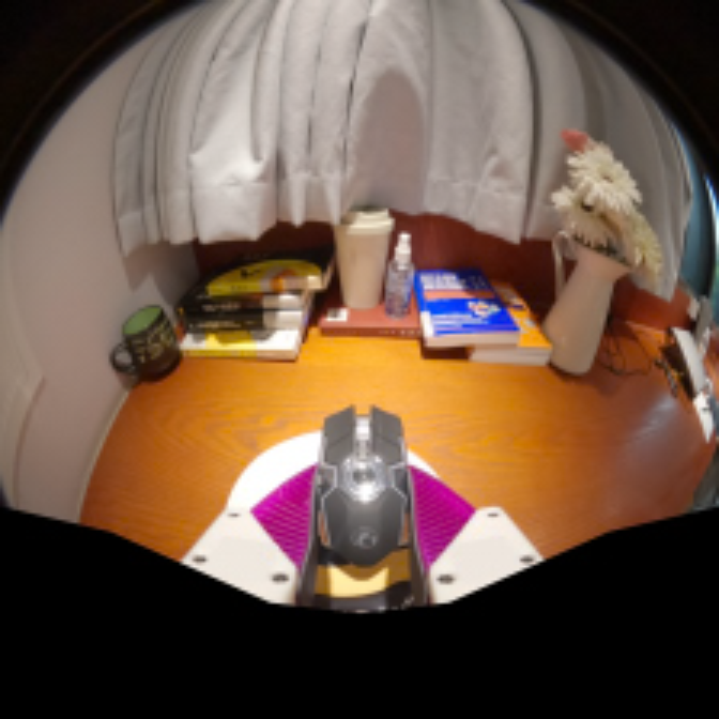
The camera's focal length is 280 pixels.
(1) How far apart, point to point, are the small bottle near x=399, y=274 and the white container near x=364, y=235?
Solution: 3.0 inches.
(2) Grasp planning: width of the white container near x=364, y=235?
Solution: 2.9 inches.
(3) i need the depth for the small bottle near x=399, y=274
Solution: 15.8 inches.
